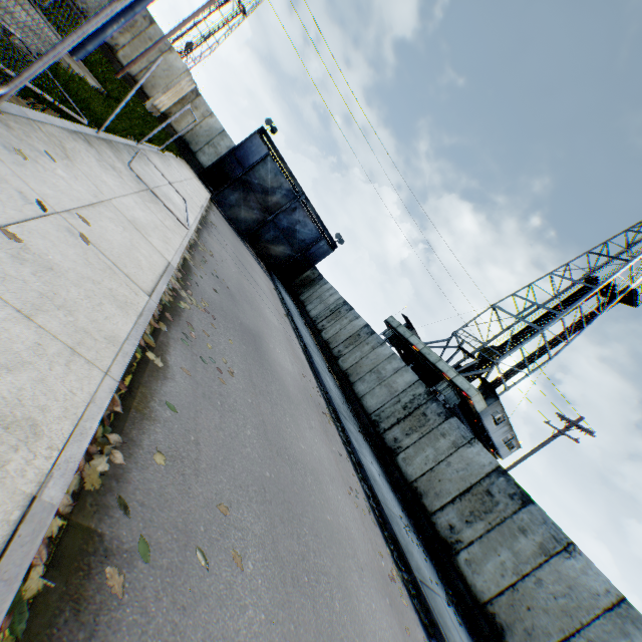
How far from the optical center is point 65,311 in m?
2.78

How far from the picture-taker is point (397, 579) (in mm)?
6457

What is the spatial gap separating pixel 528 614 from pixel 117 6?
13.8 m

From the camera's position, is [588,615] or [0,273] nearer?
[0,273]

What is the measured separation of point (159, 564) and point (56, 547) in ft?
2.43

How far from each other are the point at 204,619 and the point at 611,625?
9672mm

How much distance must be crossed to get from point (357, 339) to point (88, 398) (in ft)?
57.0

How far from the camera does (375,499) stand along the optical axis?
868 cm

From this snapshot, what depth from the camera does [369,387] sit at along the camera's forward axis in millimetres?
15969

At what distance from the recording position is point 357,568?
5137mm

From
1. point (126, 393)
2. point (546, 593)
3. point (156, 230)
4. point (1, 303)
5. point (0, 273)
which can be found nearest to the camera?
point (1, 303)

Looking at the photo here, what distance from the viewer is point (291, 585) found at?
3.42m

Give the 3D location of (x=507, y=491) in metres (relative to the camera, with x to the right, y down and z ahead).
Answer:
(5.67, 5.19, 9.79)

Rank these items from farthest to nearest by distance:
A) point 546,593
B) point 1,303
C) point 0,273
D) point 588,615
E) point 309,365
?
point 309,365 → point 546,593 → point 588,615 → point 0,273 → point 1,303

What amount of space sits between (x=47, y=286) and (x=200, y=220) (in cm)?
1168

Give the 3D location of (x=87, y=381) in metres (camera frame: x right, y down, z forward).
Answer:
(-1.82, 0.47, 2.50)

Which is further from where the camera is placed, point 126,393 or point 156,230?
point 156,230

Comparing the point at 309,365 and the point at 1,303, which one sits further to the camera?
the point at 309,365

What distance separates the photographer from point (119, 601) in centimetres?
192

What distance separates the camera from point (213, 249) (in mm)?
11820

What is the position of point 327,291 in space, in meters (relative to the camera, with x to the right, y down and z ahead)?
(0.53, -2.41, 26.17)

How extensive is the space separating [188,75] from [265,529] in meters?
23.6

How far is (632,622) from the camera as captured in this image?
22.6ft
